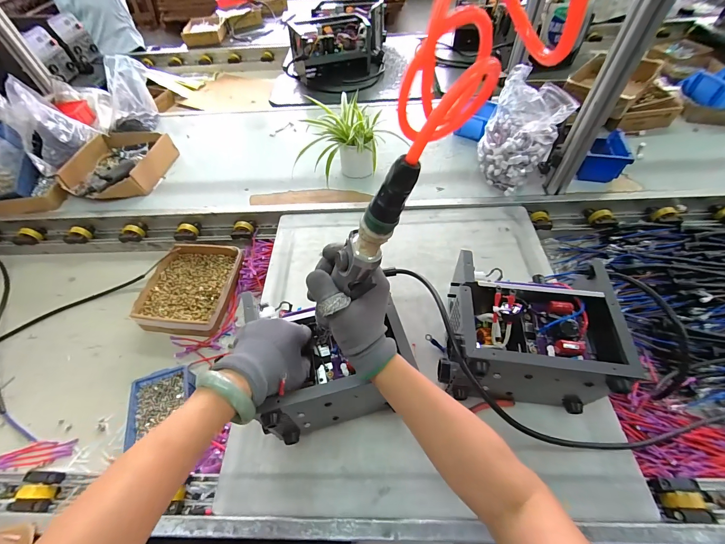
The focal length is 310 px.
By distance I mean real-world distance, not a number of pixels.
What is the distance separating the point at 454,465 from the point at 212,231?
77.7cm

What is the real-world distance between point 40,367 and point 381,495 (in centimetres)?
74.8

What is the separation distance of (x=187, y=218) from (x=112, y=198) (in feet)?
0.687

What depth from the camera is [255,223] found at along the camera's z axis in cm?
81.7

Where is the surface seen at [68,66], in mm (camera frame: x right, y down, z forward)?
(-1222, -854, 1303)

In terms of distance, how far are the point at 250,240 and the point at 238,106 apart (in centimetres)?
83.8

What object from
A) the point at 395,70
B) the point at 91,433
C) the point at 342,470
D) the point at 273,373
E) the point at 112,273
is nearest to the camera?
the point at 273,373

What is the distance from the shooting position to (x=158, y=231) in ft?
2.817

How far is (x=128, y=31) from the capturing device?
1619 mm

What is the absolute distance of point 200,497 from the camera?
0.483 meters

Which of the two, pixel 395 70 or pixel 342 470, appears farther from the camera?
pixel 395 70

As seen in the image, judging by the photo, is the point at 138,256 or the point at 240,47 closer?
the point at 138,256

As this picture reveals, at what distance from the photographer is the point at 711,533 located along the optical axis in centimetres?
38.5

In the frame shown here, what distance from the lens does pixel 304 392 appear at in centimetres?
38.1

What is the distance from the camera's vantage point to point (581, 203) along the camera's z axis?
80.5cm

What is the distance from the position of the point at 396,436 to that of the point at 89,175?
1.068m

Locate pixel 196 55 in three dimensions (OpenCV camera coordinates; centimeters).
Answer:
(-81.5, -106.3, 153.7)

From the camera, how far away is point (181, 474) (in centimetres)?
27.0

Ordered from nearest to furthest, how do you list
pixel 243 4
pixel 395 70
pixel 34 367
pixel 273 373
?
pixel 273 373
pixel 34 367
pixel 395 70
pixel 243 4

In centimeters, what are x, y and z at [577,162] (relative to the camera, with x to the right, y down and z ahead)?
(46.6, -23.6, 67.9)

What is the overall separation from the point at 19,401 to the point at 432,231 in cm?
91.5

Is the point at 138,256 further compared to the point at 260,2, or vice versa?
the point at 260,2

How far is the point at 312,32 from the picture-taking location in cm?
110.1
